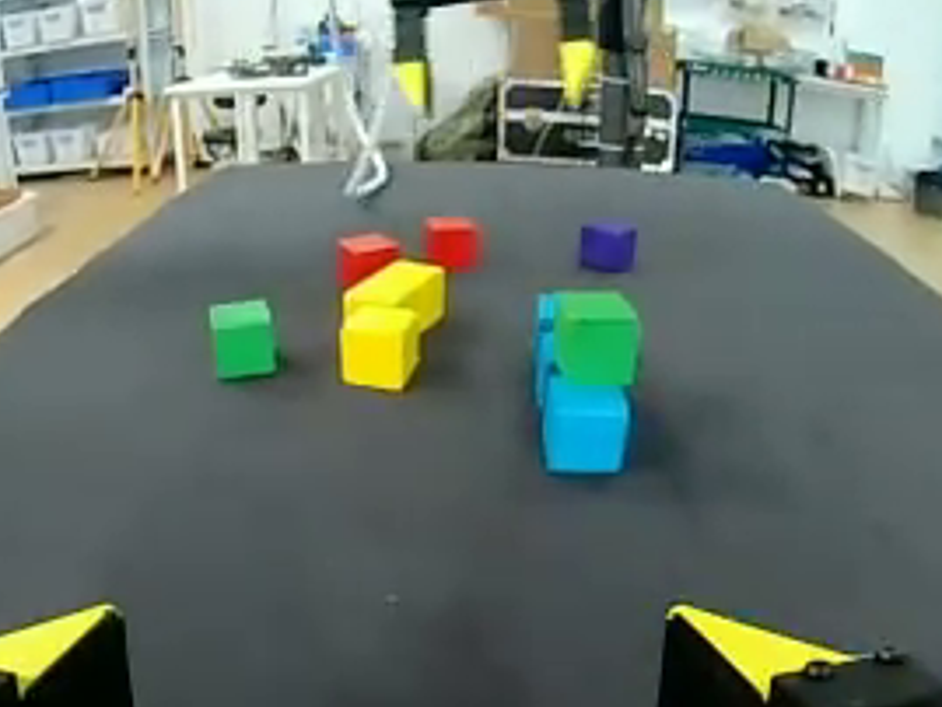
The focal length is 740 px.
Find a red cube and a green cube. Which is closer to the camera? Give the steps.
Red cube: at (449, 236), depth ≈ 50.3 cm
Green cube: at (597, 323), depth ≈ 28.7 cm
Depths: 28.7 < 50.3
Closer: green cube
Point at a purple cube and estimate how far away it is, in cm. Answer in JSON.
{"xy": [604, 243], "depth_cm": 50.6}
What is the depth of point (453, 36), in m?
4.145
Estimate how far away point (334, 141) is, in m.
3.535
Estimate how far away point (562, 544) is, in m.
0.255
